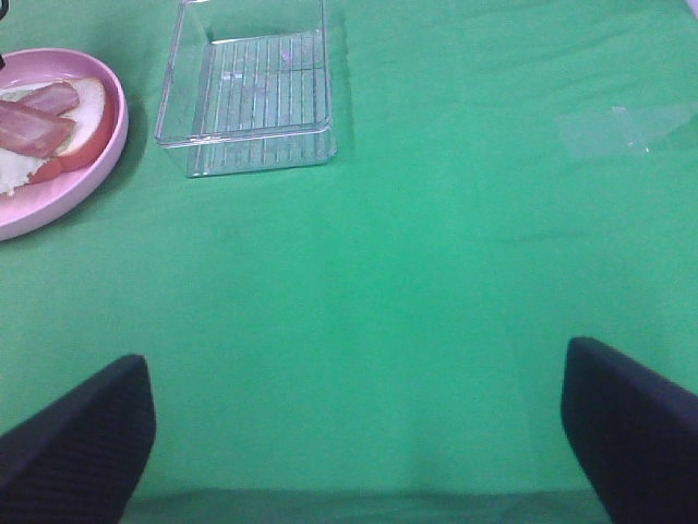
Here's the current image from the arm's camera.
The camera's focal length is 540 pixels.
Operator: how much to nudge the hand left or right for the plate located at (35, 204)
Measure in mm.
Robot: Compared with the fingertips, the plate located at (35, 204) sits off to the side by 236 mm left.
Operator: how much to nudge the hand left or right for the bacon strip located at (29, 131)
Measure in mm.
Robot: Compared with the fingertips, the bacon strip located at (29, 131) sits off to the side by 246 mm left.
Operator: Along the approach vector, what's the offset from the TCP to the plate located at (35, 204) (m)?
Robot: Ignoring sideways offset, the plate located at (35, 204) is ahead of the fingertips along the gripper's axis by 0.313 m.
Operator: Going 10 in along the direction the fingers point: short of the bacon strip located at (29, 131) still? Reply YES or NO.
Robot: YES
